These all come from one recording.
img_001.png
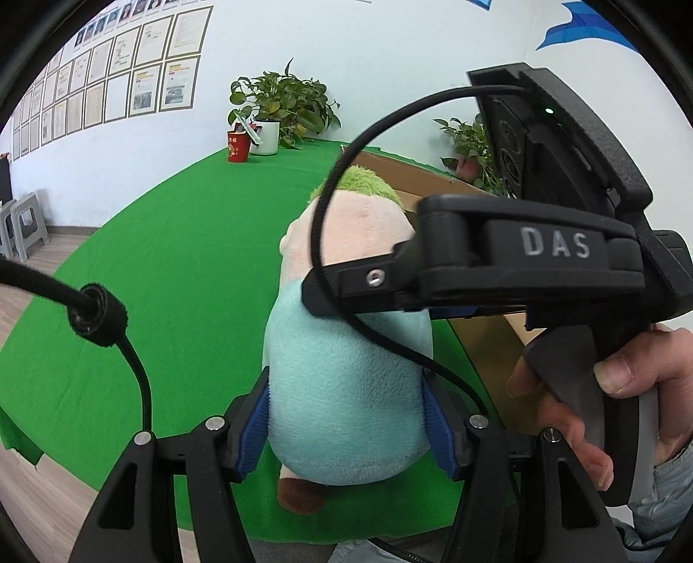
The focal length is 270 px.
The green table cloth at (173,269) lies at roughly 26.1 cm from the camera.
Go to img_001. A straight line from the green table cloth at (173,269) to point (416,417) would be 29.1 cm long.
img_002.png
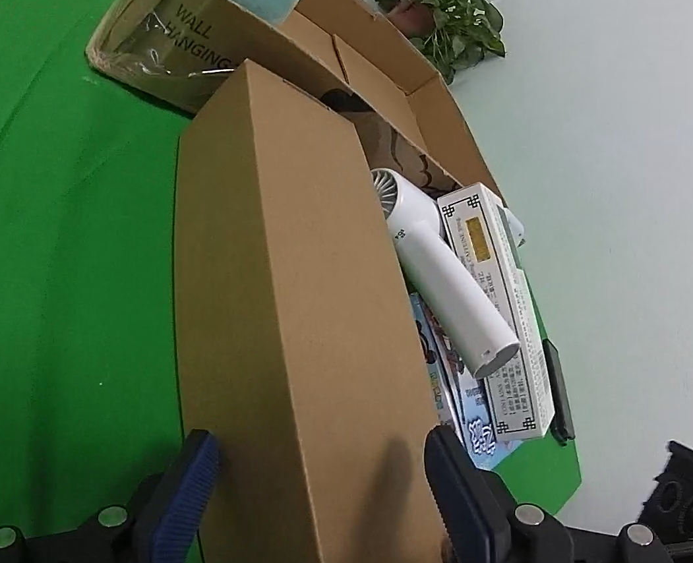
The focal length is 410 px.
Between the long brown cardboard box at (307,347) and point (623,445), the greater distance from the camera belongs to point (623,445).
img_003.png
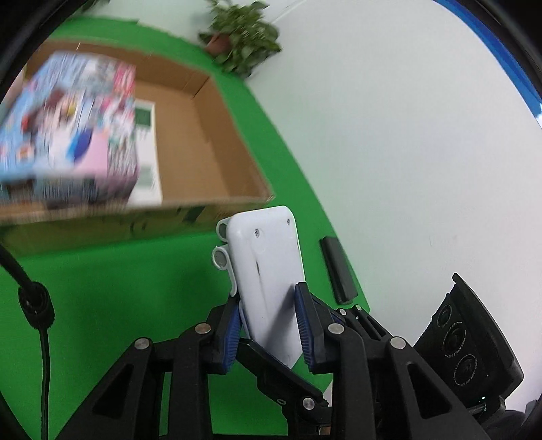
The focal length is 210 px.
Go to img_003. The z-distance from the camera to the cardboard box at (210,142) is 27.4 cm.
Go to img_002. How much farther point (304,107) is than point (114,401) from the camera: 7.0 cm.
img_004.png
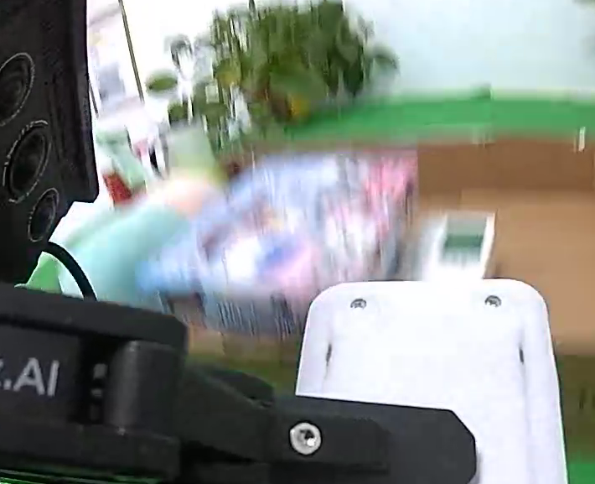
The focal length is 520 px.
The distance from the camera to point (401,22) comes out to 112.8 cm.
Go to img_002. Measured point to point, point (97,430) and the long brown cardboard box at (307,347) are 7.7 cm apart.
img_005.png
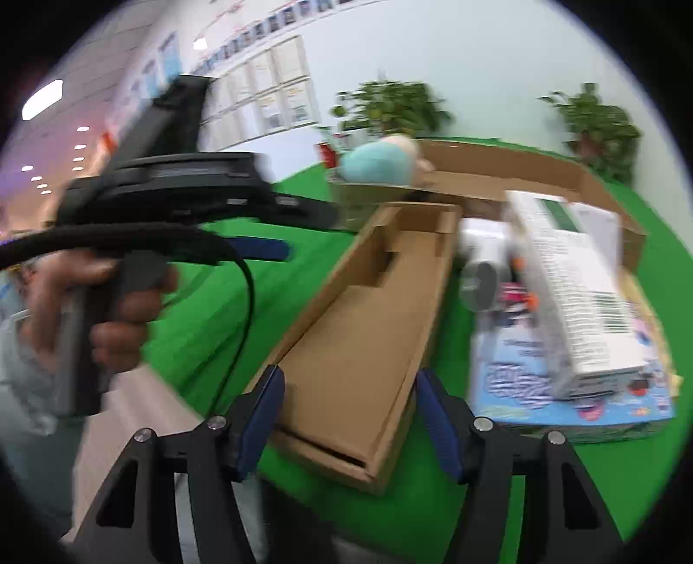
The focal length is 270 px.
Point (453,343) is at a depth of 20.4 cm.
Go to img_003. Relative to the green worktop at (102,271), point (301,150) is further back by 50.5 cm.
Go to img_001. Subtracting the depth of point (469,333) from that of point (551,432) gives -19.7 cm.
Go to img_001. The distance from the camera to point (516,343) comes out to 19.4 cm.
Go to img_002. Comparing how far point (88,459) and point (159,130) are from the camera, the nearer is point (88,459).
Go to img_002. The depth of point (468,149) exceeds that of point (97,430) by 39.0 cm.
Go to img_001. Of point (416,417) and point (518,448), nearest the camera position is point (518,448).
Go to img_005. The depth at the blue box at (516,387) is 13.1 cm.
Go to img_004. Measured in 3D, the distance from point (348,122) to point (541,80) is 46.2 cm.
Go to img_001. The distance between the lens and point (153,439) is 6.1 cm.
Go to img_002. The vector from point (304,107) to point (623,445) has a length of 77.5 cm.
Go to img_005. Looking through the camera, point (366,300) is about 19.3 cm away.
